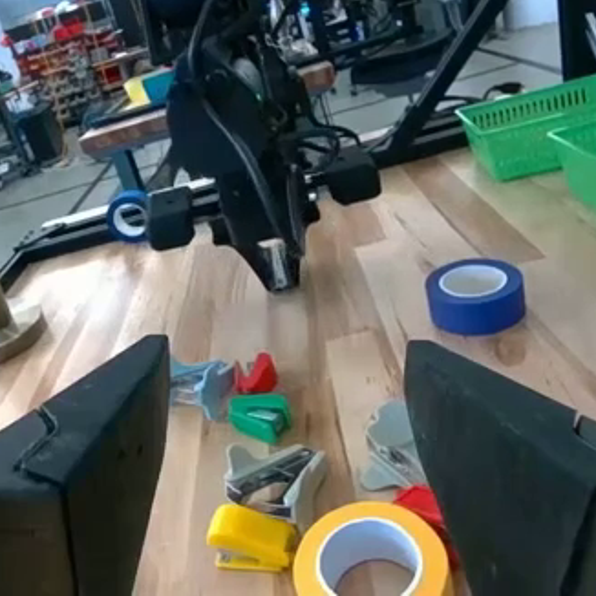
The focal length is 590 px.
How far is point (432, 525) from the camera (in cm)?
25.4
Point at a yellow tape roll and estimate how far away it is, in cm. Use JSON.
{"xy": [368, 531], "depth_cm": 25.9}
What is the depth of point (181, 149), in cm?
37.4
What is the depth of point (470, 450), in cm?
8.3
